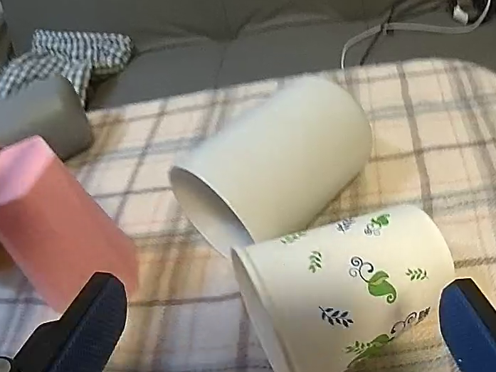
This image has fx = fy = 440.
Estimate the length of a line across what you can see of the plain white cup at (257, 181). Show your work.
Physical size ≈ 11.9 cm
Edges: (196, 228), (359, 104)
Size in pixels = √((359 - 196)² + (228 - 104)²) = 205 px
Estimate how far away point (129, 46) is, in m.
0.925
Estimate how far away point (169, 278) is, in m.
0.244
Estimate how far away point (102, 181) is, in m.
0.320
